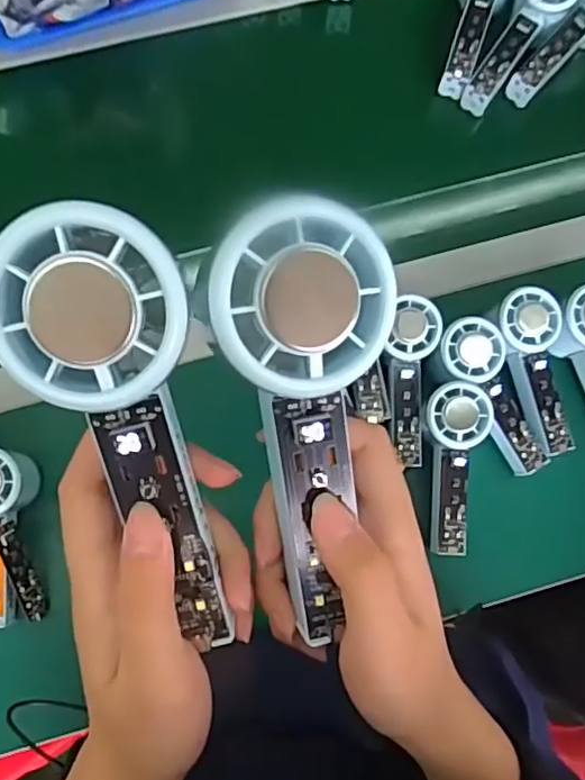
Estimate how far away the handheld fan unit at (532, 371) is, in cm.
58.3
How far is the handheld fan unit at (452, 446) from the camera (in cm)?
57.1
